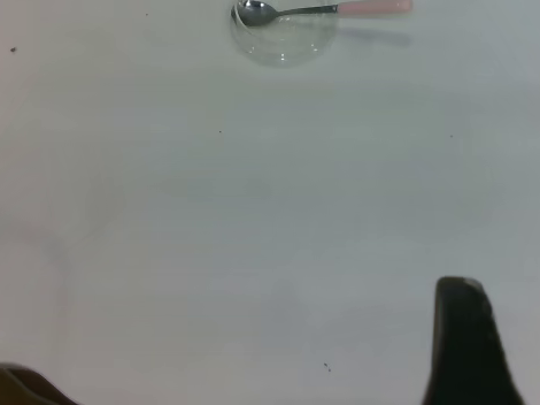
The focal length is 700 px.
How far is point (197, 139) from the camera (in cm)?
51.2
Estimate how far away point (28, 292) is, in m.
0.461
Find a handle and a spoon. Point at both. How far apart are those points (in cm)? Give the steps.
Handle: at (399, 5), depth ≈ 55.9 cm
Spoon: at (254, 13), depth ≈ 56.3 cm
Gap in the image plane ≈ 11.6 cm
Depth gap = 56.3 − 55.9 = 0.4 cm
Total distance = √(gap in the image plane² + depth gap²) = √(11.6² + 0.4²) = 11.6 cm
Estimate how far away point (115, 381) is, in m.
0.435
